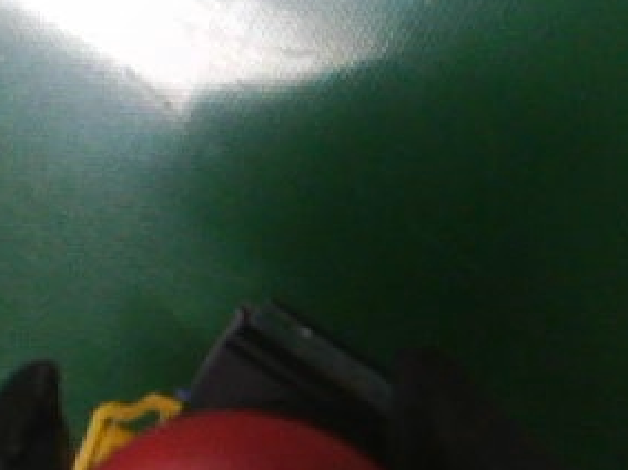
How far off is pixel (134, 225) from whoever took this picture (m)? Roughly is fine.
0.17 meters
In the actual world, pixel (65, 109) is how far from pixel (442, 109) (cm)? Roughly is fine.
6 centimeters
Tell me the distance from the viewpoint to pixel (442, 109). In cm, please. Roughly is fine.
16 centimeters
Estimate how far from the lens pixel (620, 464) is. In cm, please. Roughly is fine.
17 centimeters
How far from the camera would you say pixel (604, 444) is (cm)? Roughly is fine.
17 centimeters
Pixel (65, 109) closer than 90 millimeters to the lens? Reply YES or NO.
NO
